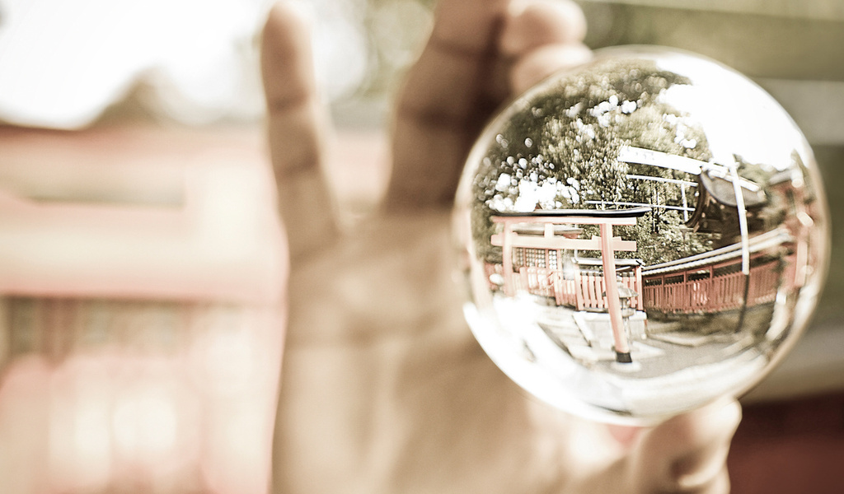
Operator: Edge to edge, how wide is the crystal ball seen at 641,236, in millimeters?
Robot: Something like 80 millimeters.
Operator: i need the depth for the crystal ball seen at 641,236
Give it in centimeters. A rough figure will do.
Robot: About 14 centimeters from the camera.
